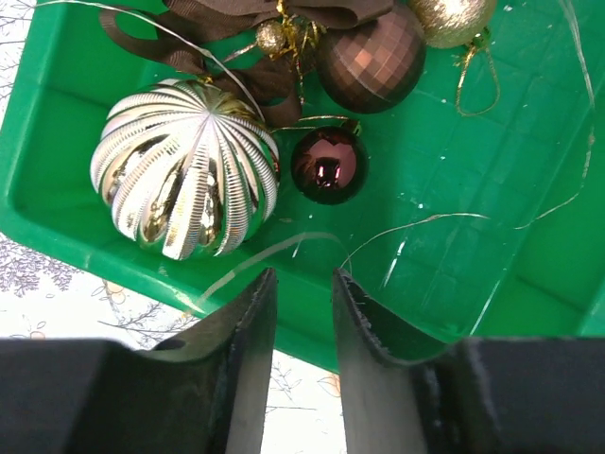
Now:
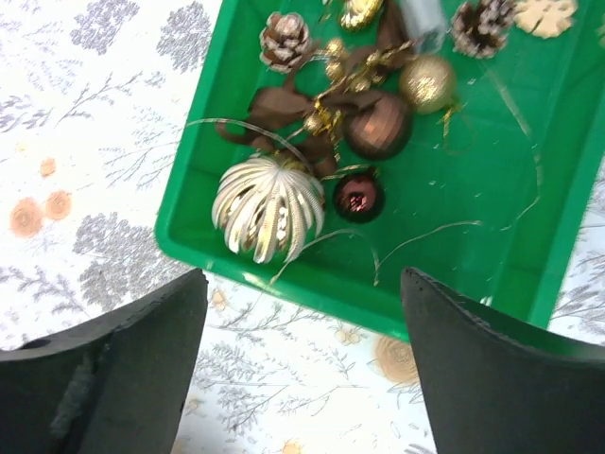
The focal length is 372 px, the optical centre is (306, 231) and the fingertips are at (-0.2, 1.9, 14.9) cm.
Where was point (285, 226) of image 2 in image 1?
[216, 208]
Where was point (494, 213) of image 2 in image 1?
[509, 205]
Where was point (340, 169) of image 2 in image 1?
[305, 119]
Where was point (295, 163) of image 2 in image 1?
[237, 103]
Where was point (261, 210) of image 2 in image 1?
[176, 179]
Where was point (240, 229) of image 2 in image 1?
[139, 207]
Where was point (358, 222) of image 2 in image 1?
[327, 203]
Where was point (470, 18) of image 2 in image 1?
out of view
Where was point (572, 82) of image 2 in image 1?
out of view
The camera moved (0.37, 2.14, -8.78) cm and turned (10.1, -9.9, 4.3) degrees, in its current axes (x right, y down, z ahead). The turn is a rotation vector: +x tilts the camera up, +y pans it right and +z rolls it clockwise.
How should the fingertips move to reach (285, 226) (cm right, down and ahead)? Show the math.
Same point in image 1: (216, 208)
Lens distortion: small
With the camera's turn undone = (216, 208) rotated by (-10.1, 9.9, -4.3) degrees = (283, 278)
Shift in y = 278 − 226 = 52 px
Pixels from centre = 278 − 231 = 47 px
Depth = (focal length × move down − pixels from centre × move ahead) ÷ shift = (372 × 2.14 − 47 × (-8.78)) ÷ 52 = (796.08 − (-412.66)) ÷ 52 = 1208.74 ÷ 52 = 23.2 cm
Right of the camera = (x − centre x) × depth ÷ focal length = (285 − 306) × 23.2 ÷ 372 = -1.3 cm
Down from the camera = (y − centre y) × depth ÷ focal length = (226 − 231) × 23.2 ÷ 372 = -0.3 cm
Offset = (right, down, depth) − fingertips = (-1.3, -0.3, 23.2) − (-0.2, 1.9, 14.9) = (-1.1, -2.2, 8.3) cm
Would closing now pinch that exact spot? no
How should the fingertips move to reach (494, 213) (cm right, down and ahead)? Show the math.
Same point in image 1: (509, 205)
Lens distortion: small
With the camera's turn undone = (509, 205) rotated by (-10.1, 9.9, -4.3) degrees = (602, 252)
Shift in x = 602 − 494 = 108 px
Pixels from centre = 602 − 306 = 296 px
Depth = (focal length × move right − pixels from centre × move ahead) ÷ shift = (372 × 0.37 − 296 × (-8.78)) ÷ 108 = (137.64 − (-2598.88)) ÷ 108 = 2736.52 ÷ 108 = 25.3 cm
Right of the camera ≈ 12.9 cm
Down from the camera ≈ -1.2 cm
Offset = (right, down, depth) − fingertips = (12.9, -1.2, 25.3) − (-0.2, 1.9, 14.9) = (13.1, -3.1, 10.4) cm
Would closing now pinch that exact spot? no
